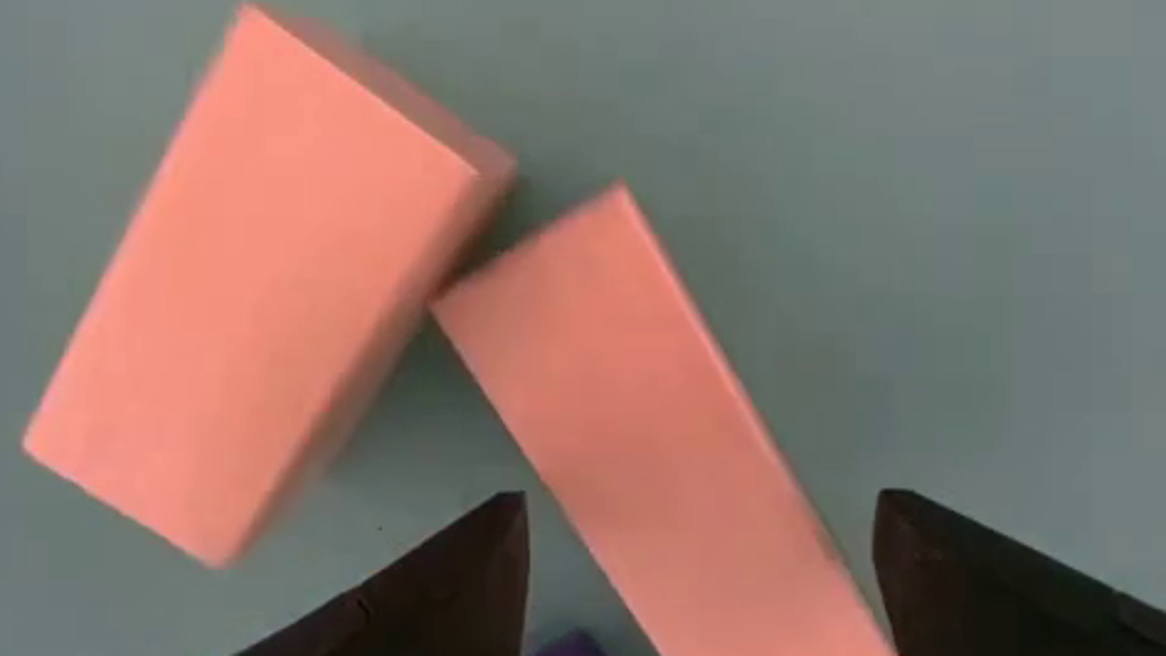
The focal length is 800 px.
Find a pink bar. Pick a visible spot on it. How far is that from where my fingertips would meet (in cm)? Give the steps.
Where the fingertips would meet: pixel (698, 521), depth ≈ 10.9 cm
Pink bar: pixel (573, 321), depth ≈ 9.7 cm
Ahead = object depth − fingertip depth = 9.7 − 10.9 = -1.2 cm
Right of the fingertips ≈ -1.6 cm
Down from the fingertips ≈ -2.6 cm
Total distance = √(ahead² + right² + down²) = √((-1.2)² + (-1.6)² + (-2.6)²) = 3.3 cm
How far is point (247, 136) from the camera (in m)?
0.078
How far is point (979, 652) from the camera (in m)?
0.079
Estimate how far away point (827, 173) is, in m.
0.107
